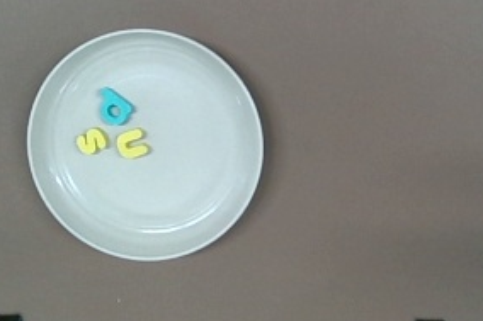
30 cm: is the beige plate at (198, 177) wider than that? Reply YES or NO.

NO

